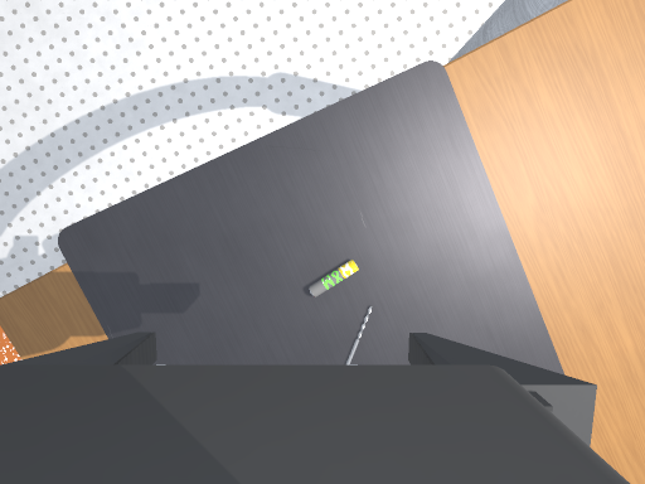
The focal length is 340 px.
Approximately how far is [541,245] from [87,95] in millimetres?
1372

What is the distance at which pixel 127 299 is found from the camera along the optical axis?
0.961 ft

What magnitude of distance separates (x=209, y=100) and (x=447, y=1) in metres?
0.851

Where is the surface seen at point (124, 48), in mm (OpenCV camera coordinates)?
(-651, -635, 1122)

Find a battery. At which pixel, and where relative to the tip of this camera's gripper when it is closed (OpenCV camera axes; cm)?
(333,277), offset (2.2, -0.4, 17.3)

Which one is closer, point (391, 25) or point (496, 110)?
point (496, 110)

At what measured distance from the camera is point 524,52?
27.8cm

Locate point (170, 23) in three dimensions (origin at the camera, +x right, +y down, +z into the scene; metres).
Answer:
(-0.496, -0.714, 1.117)

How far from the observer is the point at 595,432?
1.031 ft

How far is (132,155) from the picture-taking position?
3.798 ft

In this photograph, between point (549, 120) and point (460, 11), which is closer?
point (549, 120)

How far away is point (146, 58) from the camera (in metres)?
1.126

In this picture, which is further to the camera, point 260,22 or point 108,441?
point 260,22

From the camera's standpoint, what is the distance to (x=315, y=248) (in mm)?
291

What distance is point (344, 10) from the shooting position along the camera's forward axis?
1.122m

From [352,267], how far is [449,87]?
168 millimetres

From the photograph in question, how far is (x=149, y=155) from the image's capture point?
1.158 m

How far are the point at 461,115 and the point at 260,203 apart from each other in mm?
182
